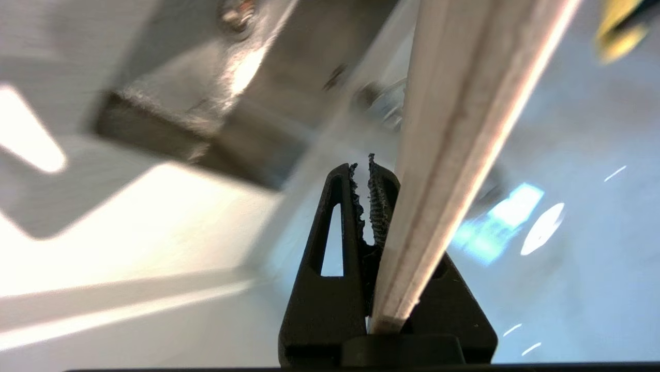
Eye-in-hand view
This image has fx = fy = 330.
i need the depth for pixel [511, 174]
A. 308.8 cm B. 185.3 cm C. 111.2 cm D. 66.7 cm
D
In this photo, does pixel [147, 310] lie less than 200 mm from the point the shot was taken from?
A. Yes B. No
B
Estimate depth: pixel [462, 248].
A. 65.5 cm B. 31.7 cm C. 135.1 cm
A
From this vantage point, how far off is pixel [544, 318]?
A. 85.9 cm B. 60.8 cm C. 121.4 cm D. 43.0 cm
B
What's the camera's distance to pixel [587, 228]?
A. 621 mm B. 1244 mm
A
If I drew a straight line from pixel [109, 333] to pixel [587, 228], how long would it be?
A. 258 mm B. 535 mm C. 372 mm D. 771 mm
D
